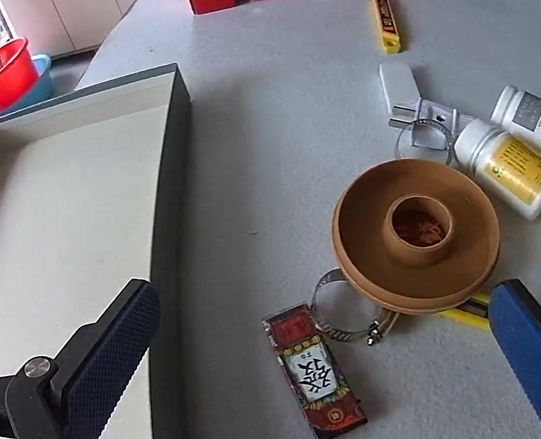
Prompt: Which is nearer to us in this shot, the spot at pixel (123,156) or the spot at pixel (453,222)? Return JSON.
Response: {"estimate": "spot at pixel (453,222)"}

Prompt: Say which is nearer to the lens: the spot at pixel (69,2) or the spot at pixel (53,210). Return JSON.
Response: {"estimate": "spot at pixel (53,210)"}

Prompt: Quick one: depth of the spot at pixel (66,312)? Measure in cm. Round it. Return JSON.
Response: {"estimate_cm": 21}

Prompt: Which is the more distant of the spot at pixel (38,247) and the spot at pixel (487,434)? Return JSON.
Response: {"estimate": "spot at pixel (38,247)"}

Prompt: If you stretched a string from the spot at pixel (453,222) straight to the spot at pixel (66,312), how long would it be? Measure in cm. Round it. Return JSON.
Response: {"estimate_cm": 22}

